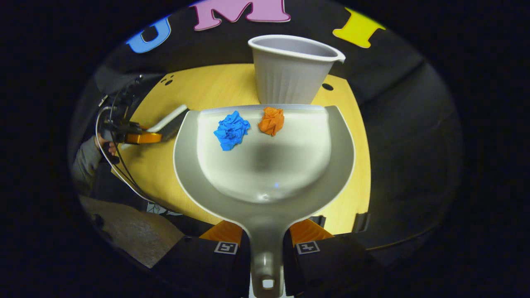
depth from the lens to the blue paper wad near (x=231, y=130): 6.6in
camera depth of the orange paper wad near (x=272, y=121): 6.5in
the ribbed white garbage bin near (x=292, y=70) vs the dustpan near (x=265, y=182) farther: The ribbed white garbage bin
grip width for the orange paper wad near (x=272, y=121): 1.2in
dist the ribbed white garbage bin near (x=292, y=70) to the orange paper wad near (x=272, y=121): 5.2in
